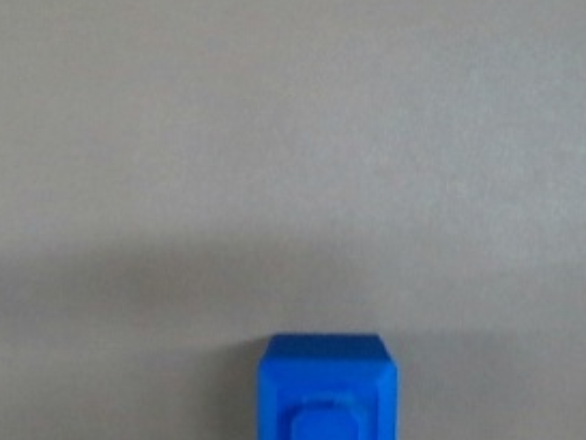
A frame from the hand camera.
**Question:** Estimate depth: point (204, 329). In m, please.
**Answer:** 0.33 m

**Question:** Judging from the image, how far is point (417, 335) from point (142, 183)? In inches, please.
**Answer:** 5 in

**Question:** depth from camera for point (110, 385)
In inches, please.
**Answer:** 13 in

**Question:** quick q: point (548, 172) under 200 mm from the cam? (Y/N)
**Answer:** N

